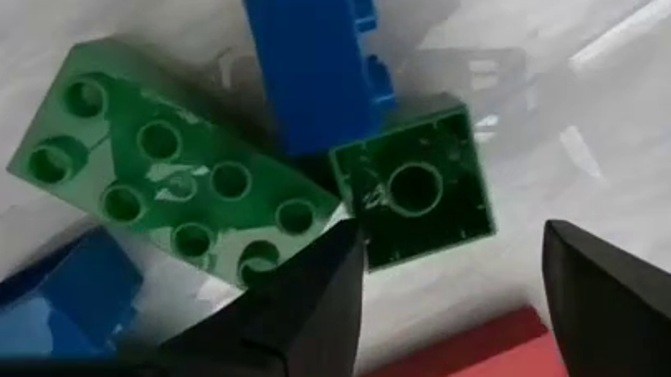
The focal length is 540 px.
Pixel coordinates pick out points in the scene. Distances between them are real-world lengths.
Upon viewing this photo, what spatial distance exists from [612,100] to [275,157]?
91 mm

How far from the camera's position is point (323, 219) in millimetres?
121

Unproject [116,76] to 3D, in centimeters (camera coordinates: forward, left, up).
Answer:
(11.2, 4.4, 2.3)

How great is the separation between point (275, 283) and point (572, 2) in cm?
10.4

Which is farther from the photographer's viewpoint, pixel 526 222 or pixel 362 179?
pixel 526 222

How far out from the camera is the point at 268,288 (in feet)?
0.25

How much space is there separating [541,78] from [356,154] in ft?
0.19

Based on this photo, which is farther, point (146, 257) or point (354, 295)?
point (146, 257)

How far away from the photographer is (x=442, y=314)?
0.515 ft

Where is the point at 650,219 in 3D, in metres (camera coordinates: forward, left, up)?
(0.149, -0.093, -0.009)

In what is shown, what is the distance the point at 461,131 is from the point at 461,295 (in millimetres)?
60

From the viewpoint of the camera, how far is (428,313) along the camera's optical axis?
15.7 cm

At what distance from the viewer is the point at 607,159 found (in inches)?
5.61

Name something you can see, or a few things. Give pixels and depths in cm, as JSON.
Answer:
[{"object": "blue block", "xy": [309, 60], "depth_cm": 10.6}, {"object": "long green bar", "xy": [172, 184], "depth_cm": 11.9}]

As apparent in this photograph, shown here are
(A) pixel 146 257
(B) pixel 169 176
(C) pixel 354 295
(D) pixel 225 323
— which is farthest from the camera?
(A) pixel 146 257

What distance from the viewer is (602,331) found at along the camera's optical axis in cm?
7.7

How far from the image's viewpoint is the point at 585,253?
0.08m

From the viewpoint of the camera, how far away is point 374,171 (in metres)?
0.12
